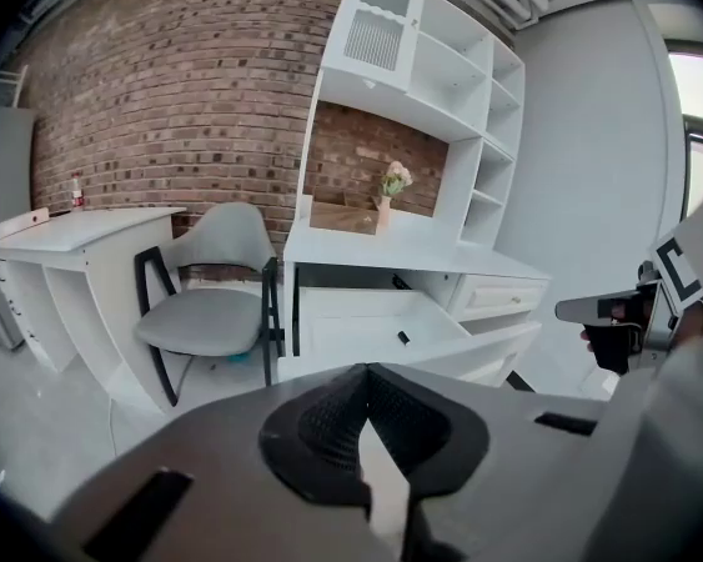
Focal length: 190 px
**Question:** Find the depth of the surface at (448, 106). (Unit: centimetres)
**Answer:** 69.3 cm

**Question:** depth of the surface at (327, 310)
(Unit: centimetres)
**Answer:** 46.5 cm

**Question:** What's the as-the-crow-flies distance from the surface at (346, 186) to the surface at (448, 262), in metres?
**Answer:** 0.665 m

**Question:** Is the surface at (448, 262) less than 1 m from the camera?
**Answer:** yes

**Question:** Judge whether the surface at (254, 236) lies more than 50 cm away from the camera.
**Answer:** yes

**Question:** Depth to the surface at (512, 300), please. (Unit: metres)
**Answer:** 0.521 m

